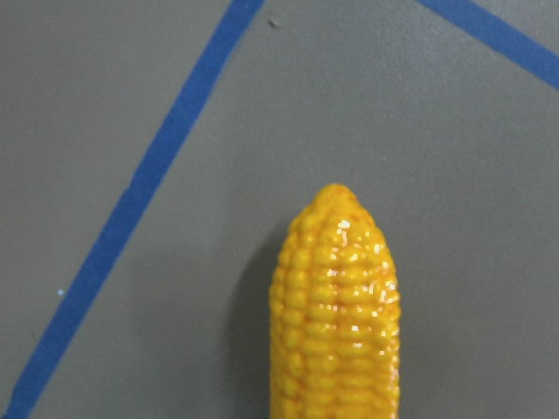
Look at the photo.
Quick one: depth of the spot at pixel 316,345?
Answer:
11.6cm.
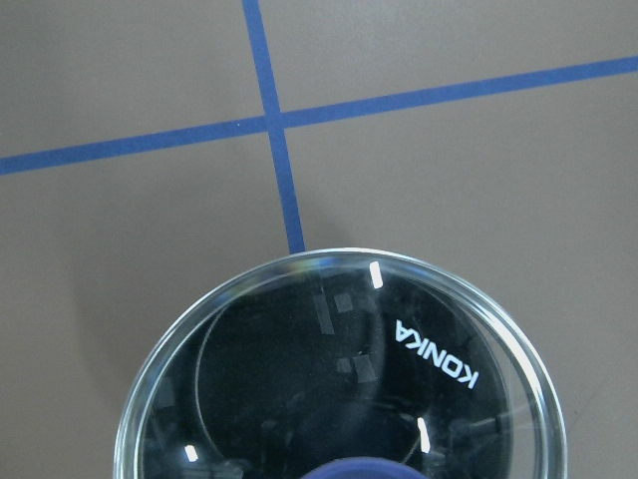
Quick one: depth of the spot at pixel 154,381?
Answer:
23.4cm.
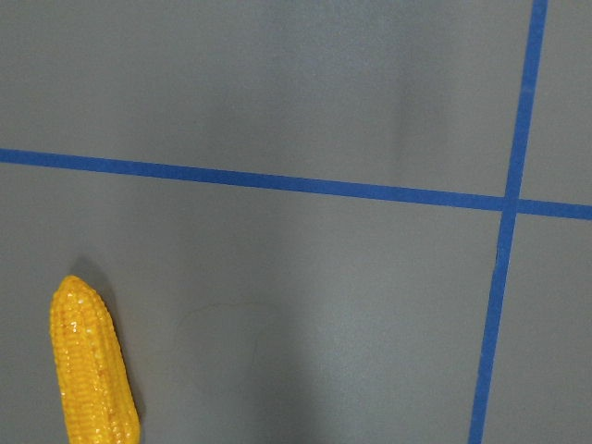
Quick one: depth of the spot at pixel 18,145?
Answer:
31.1cm.
